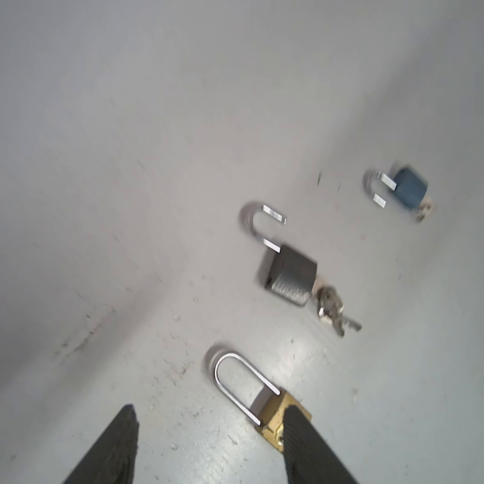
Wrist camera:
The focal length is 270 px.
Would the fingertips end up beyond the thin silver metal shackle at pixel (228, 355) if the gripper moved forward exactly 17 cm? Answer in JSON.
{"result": true}
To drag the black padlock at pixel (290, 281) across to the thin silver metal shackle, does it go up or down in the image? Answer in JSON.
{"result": "down"}
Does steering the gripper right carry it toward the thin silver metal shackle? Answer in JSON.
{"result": true}
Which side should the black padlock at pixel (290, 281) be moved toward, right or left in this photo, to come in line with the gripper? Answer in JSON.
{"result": "left"}
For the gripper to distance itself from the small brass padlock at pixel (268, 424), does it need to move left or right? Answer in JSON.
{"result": "left"}
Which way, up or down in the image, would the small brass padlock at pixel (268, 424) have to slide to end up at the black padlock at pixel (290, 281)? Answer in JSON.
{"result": "up"}
